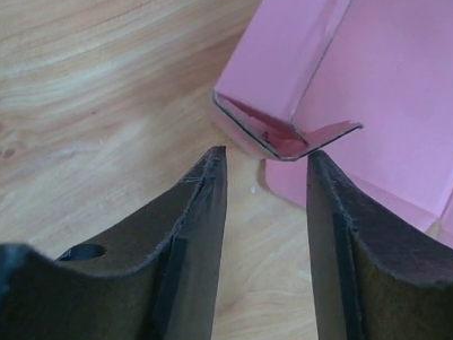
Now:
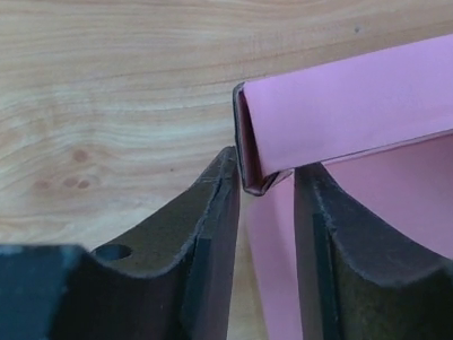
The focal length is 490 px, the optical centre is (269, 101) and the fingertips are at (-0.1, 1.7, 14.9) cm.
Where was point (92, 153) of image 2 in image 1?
[6, 121]
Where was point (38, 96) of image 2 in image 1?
out of view
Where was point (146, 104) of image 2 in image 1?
[47, 58]
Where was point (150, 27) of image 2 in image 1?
out of view
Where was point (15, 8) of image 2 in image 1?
out of view
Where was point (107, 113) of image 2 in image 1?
[9, 78]
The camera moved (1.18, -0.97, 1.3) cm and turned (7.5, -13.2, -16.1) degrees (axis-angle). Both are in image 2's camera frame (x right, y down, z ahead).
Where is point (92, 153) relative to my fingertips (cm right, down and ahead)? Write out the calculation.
Same point in image 1: (6, 121)
Lens distortion: small
Without the rotation = (6, 121) rotated by (-7.5, 13.2, 16.1) degrees = (131, 128)
Shift in x = 131 − 92 = 39 px
Pixels from centre = 131 − 269 = -138 px
Depth = (focal length × move right − pixels from centre × move ahead) ÷ shift = (490 × 1.18 − (-138) × 1.3) ÷ 39 = (578.2 − (-179.4)) ÷ 39 = 757.6 ÷ 39 = 19.4 cm
Right of the camera = (x − centre x) × depth ÷ focal length = (92 − 269) × 19.4 ÷ 490 = -7.0 cm
Down from the camera = (y − centre y) × depth ÷ focal length = (153 − 101) × 19.4 ÷ 490 = 2.1 cm
Offset = (right, down, depth) − fingertips = (-7.0, 2.1, 19.4) − (-0.1, 1.7, 14.9) = (-6.9, 0.4, 4.5) cm
Between the fingers? no
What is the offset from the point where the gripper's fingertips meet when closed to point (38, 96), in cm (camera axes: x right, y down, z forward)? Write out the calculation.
Same point in image 1: out of view, so can't triangulate
Depth by eye ≈ 19.9 cm
Right of the camera = (x − centre x) × depth ÷ focal length = (38 − 269) × 19.9 ÷ 490 = -9.4 cm
Down from the camera = (y − centre y) × depth ÷ focal length = (96 − 101) × 19.9 ÷ 490 = -0.2 cm
Offset = (right, down, depth) − fingertips = (-9.4, -0.2, 19.9) − (-0.1, 1.7, 14.9) = (-9.3, -1.9, 5.0) cm
Between the fingers? no
